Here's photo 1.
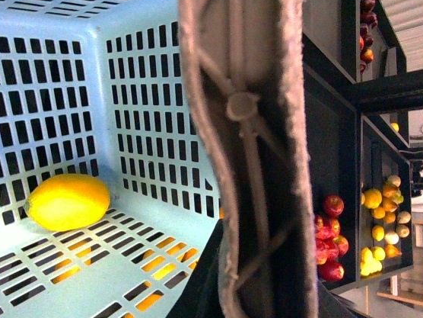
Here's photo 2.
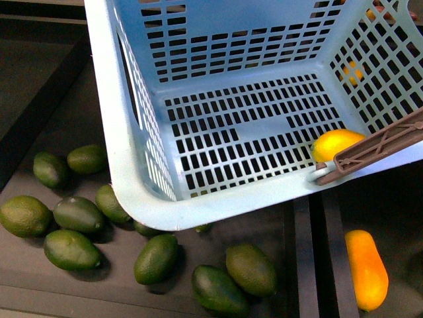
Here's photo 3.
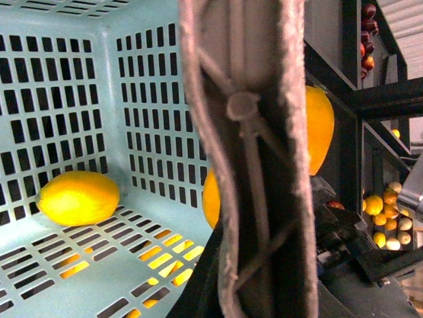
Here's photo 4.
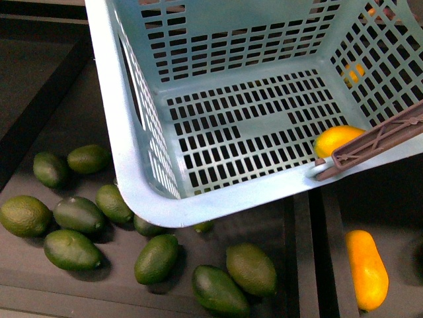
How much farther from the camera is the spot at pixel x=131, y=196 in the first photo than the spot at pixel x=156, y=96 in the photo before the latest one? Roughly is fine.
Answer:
6 centimeters
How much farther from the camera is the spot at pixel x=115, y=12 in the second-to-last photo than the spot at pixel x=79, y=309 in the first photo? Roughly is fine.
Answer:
7 centimeters
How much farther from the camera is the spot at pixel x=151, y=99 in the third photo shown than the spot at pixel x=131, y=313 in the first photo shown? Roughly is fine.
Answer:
8 centimeters
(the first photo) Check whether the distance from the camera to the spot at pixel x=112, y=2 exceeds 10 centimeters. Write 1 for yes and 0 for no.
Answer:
1
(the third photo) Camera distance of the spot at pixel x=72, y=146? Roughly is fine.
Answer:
31 centimeters
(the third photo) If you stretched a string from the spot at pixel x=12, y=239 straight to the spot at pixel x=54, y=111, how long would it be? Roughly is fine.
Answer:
13 centimeters
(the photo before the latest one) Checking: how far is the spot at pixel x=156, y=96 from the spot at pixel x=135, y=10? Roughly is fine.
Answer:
8 centimeters
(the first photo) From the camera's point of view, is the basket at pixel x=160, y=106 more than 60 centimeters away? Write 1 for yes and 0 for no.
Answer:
0
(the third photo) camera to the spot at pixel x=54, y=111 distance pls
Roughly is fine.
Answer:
29 centimeters
